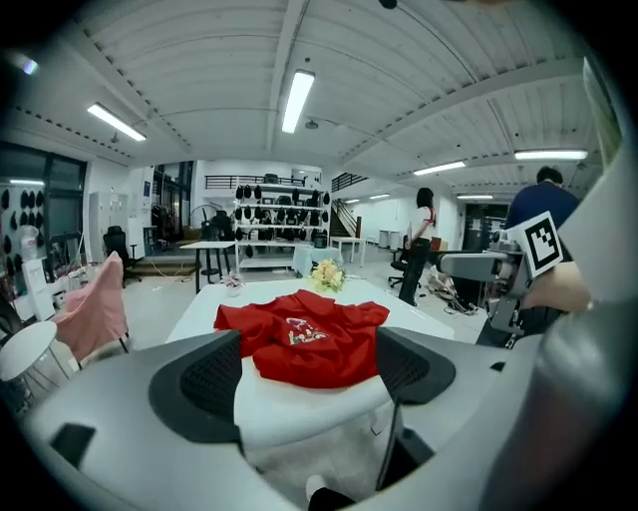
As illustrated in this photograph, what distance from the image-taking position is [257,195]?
2.717 meters

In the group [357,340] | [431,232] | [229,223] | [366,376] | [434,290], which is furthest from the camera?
[229,223]

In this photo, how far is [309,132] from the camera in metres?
2.336

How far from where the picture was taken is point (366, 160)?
3.271m

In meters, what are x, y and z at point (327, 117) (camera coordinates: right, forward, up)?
(0.178, 1.882, 2.197)

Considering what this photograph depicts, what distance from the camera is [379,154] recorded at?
9.472 ft

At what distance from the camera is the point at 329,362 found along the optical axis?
23.0cm

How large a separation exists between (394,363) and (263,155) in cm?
392.8

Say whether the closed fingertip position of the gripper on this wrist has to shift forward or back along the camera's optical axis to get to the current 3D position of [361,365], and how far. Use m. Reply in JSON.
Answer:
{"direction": "forward", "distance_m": 0.126}

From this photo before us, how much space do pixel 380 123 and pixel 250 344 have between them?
309.8 centimetres

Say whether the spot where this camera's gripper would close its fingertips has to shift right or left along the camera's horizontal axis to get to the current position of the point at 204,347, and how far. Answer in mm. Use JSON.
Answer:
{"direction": "left", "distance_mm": 56}

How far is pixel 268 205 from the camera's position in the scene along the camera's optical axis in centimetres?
285.4

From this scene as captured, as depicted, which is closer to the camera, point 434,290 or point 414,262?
point 414,262

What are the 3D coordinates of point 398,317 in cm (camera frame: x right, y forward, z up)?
(26.8, 43.6, -20.3)

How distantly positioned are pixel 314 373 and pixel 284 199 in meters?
3.202

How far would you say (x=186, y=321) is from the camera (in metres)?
0.336

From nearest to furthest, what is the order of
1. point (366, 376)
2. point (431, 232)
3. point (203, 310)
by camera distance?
point (366, 376), point (203, 310), point (431, 232)

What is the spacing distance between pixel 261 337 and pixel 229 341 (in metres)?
0.252

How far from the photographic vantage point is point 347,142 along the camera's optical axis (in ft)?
8.636

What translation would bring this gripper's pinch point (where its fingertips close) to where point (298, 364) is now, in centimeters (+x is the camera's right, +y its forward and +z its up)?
(-3.8, 11.3, -13.3)

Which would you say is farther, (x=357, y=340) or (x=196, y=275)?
(x=196, y=275)

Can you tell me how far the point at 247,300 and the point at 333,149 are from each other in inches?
142.50

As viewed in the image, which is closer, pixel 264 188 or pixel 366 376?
pixel 366 376

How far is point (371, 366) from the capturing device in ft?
0.803

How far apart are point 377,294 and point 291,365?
0.486 m

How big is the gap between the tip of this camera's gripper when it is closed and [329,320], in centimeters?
31.2

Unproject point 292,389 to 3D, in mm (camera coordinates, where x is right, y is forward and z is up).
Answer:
(-42, 212, -237)
